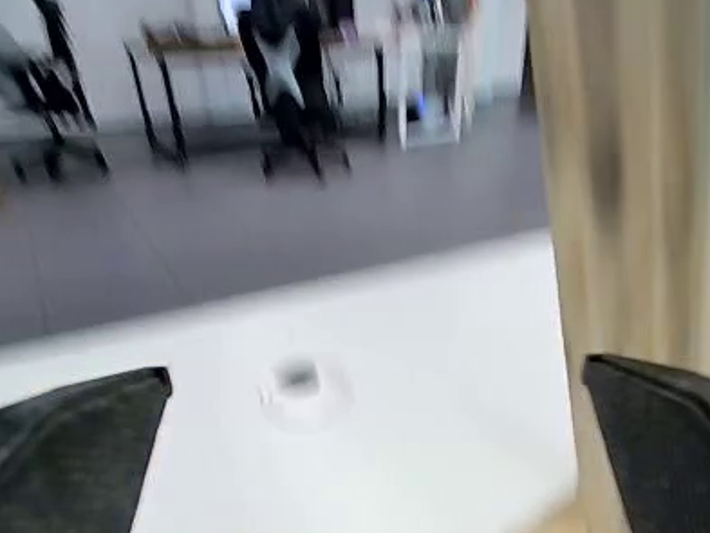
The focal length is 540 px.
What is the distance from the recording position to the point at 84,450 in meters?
0.069

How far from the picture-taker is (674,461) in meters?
0.070

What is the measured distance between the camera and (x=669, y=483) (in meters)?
0.071

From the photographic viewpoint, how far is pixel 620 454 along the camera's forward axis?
3.37 inches

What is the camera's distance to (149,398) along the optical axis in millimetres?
91

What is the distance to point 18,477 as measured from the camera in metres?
0.057

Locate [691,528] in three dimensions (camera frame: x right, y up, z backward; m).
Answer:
(0.042, -0.033, -0.066)

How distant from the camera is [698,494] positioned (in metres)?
0.065

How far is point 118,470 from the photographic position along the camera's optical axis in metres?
0.077

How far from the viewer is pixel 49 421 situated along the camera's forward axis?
64 mm
